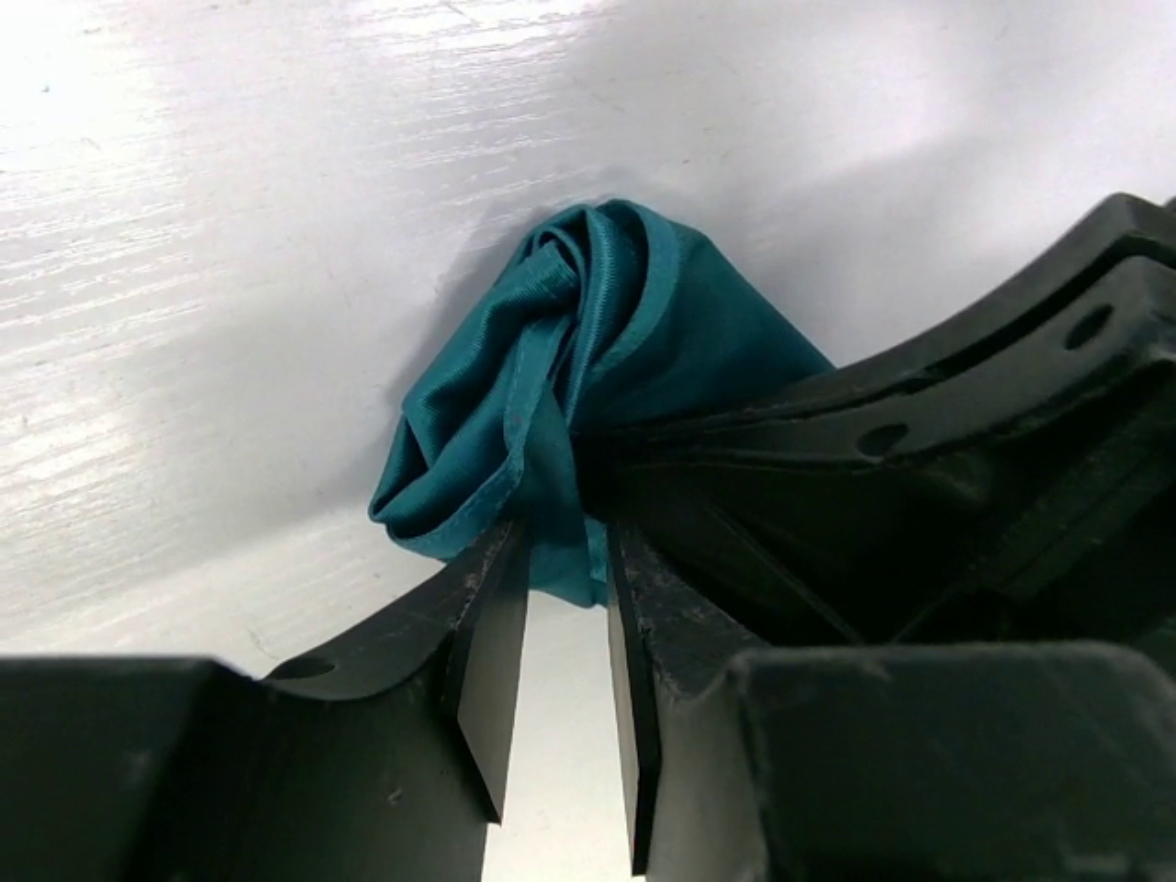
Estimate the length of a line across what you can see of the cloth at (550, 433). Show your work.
Actual size ≈ 9.3 cm
Edge pixels: (433, 556), (722, 255)
Apparent size = √((722 − 433)² + (556 − 255)²) = 417 px
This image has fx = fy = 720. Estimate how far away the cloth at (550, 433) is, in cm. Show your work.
Depth = focal length × actual size / apparent size = 720 × 9.3 / 417 = 16.1 cm
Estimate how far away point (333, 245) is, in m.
0.140
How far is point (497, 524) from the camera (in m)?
0.138
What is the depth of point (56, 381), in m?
0.130
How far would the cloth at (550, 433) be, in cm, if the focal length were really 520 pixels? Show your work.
Depth = focal length × actual size / apparent size = 520 × 9.3 / 417 = 11.6 cm
